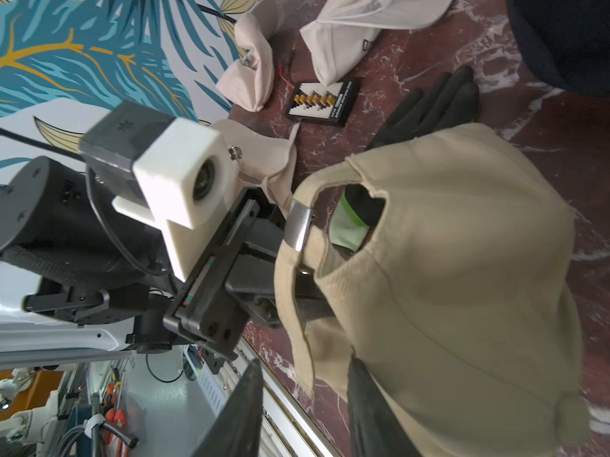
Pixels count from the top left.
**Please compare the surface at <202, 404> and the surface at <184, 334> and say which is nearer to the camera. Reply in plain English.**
Going with the surface at <184, 334>.

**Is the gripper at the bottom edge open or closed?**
It is open.

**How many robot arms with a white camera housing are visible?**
There is one robot arm with a white camera housing.

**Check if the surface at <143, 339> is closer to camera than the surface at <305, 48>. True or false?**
True

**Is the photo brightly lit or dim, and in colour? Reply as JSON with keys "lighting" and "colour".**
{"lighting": "dim", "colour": true}

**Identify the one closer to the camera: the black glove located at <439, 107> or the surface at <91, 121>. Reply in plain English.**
The black glove located at <439, 107>, by the look of it.

